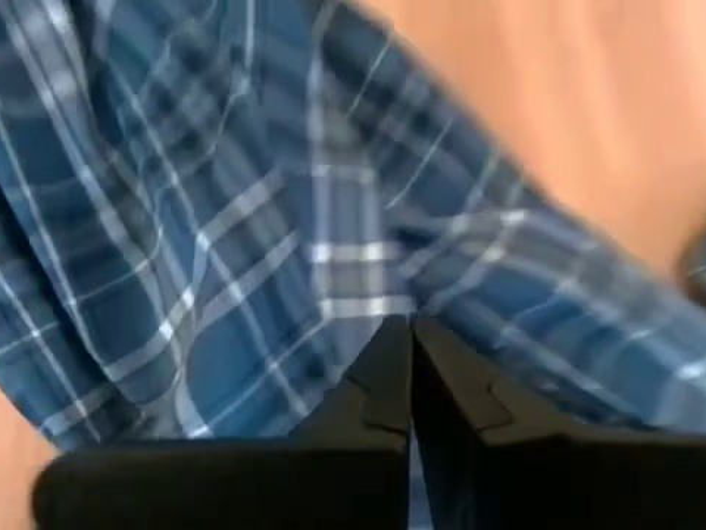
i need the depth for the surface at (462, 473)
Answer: 7cm
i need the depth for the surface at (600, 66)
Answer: 23cm
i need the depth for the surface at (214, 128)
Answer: 19cm
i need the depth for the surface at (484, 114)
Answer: 22cm
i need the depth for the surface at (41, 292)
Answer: 18cm
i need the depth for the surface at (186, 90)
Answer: 19cm
